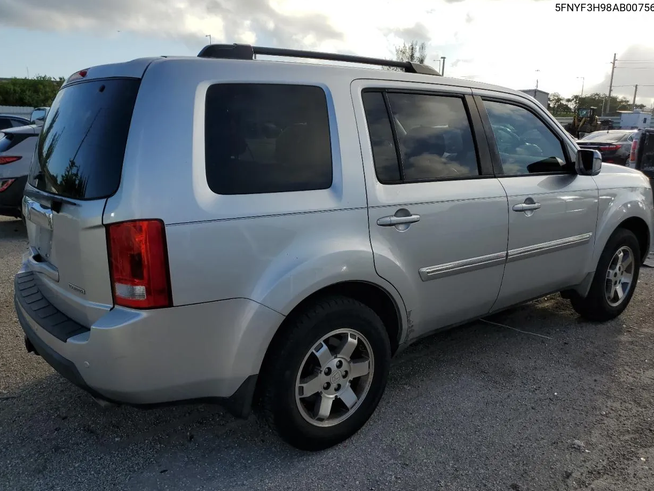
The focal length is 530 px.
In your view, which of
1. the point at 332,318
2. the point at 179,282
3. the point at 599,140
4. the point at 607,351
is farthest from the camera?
the point at 599,140

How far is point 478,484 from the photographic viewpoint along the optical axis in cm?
246

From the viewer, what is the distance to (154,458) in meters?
2.64

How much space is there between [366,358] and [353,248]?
24.4 inches

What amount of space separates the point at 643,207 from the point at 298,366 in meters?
3.47

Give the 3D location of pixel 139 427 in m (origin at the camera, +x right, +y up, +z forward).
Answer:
(-1.02, -0.99, 2.91)

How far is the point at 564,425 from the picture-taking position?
2.94 meters

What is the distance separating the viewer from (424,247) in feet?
9.45

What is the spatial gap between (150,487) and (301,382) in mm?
826

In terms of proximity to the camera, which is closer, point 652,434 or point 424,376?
point 652,434

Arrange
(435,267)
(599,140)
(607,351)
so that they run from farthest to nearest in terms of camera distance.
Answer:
(599,140), (607,351), (435,267)

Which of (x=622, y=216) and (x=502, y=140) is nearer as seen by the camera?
(x=502, y=140)

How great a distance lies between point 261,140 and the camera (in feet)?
7.77

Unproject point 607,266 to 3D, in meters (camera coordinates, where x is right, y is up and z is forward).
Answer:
(2.23, -0.17, 4.22)

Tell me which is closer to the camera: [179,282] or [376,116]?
[179,282]

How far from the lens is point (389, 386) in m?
3.36

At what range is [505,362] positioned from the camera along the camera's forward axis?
373cm

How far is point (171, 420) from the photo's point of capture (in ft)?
9.79

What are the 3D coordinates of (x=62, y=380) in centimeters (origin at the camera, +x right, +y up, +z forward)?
(-167, -85, 339)

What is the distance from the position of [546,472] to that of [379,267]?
126 centimetres

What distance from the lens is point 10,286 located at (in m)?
5.21

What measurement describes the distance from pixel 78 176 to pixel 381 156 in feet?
4.72

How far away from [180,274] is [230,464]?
1.08 meters
